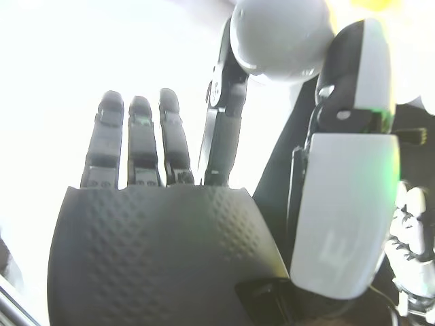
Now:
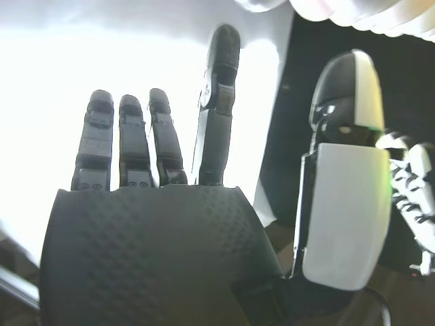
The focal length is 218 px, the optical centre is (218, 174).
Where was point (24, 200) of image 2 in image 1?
[23, 167]
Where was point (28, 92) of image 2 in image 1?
[73, 60]
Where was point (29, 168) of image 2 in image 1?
[43, 134]
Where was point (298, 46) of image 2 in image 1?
[305, 98]
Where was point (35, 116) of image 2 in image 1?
[70, 85]
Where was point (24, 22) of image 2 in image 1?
out of view
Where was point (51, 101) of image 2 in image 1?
[91, 76]
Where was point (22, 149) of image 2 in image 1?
[44, 112]
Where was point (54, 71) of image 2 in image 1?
[104, 50]
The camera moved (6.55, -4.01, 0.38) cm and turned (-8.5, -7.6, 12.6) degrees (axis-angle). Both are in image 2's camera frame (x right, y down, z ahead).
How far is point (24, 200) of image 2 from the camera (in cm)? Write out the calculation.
Same point in image 1: (23, 167)
Lens distortion: too large to triangulate
Estimated depth ≈ 31.9 cm
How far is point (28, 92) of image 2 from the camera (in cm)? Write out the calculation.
Same point in image 1: (73, 60)
Lens distortion: too large to triangulate
Estimated depth ≈ 27.4 cm
